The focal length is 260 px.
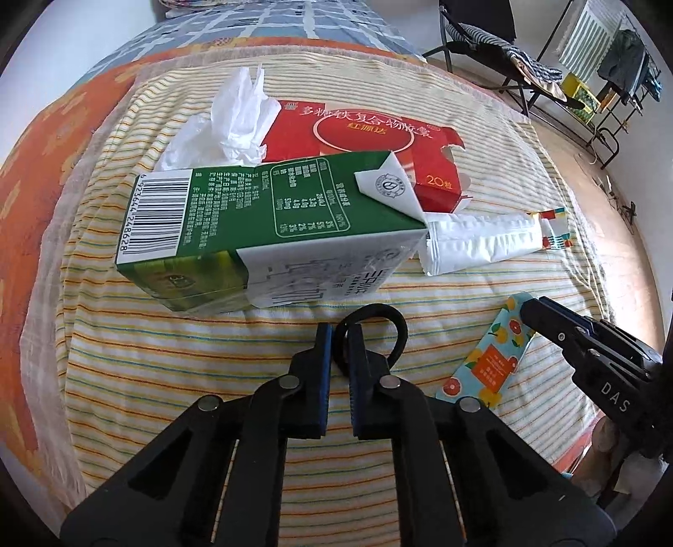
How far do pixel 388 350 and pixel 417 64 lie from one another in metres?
0.484

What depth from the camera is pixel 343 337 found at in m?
0.124

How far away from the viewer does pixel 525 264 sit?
0.581 ft

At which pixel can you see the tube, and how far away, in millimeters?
(488, 358), 130 millimeters

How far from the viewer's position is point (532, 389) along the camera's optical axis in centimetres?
13.4

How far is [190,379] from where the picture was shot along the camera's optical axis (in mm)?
104

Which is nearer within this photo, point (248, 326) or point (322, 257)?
point (322, 257)

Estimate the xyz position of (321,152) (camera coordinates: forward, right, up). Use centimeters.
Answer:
(14.2, -0.9, 6.7)

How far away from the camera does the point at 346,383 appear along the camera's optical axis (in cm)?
11.9

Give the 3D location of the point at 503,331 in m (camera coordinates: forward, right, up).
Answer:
(0.139, 0.107, -0.043)

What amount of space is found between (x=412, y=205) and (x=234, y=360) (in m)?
0.105

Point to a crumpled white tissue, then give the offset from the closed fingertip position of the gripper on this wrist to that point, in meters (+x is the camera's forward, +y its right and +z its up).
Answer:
(236, 122), offset (-0.030, -0.047, 0.101)

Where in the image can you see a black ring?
(380,326)

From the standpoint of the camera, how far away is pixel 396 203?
0.085m

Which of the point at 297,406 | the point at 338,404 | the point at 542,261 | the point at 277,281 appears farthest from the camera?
the point at 542,261

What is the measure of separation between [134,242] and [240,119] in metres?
0.074

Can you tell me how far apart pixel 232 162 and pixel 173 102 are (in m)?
0.170

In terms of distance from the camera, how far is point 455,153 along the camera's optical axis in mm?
212

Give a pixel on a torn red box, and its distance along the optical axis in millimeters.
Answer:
(361, 139), 153 millimeters

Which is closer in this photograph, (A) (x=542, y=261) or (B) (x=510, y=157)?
(A) (x=542, y=261)

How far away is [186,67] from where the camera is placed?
0.692 feet
